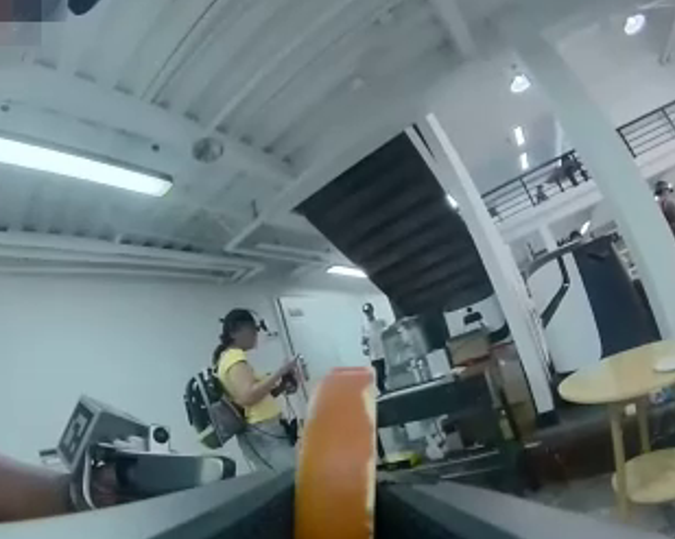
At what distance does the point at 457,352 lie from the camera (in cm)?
252.4

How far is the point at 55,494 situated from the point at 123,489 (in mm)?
69

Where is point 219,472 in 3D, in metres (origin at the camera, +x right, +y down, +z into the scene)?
(-0.088, 0.149, 0.209)

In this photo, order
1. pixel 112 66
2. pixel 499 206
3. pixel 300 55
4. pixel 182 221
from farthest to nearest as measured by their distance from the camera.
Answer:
pixel 499 206 > pixel 182 221 > pixel 300 55 > pixel 112 66

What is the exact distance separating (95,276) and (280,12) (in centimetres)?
280.0

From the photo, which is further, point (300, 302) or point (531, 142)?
point (531, 142)

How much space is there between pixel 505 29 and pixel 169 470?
2759 mm

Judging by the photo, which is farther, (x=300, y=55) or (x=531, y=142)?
(x=531, y=142)

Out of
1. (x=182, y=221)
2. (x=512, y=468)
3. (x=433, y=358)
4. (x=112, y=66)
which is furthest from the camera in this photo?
(x=182, y=221)

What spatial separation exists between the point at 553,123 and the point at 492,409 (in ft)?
27.447

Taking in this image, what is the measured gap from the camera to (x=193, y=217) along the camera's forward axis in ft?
10.140

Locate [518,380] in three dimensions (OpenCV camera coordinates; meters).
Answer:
(1.148, 0.677, 1.851)

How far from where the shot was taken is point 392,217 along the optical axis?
11.035ft

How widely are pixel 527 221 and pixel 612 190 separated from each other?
18.257 ft

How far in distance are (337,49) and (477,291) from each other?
217.3 centimetres

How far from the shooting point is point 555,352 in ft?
6.497

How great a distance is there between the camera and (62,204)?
2230mm

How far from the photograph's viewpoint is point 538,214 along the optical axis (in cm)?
637.4

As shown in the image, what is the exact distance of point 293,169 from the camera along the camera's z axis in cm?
284.7

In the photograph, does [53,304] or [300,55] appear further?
[53,304]

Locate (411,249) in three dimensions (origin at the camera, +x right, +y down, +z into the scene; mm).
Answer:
(818, -224, 3620)

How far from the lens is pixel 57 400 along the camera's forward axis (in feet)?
6.935

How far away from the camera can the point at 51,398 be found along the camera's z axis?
208.7 centimetres
